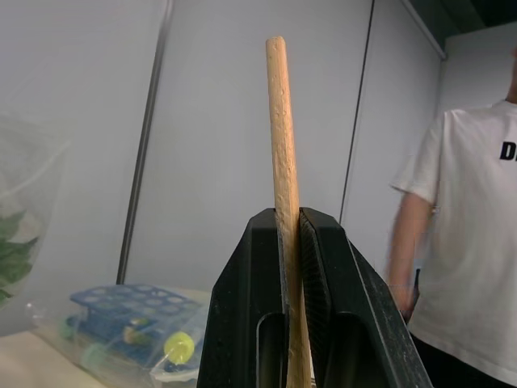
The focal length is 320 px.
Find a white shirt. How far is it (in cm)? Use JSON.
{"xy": [464, 173], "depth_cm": 82.8}
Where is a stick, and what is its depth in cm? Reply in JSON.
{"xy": [283, 137], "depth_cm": 9.8}
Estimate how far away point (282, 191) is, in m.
0.094
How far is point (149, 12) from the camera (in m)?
0.905
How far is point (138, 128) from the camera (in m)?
0.917
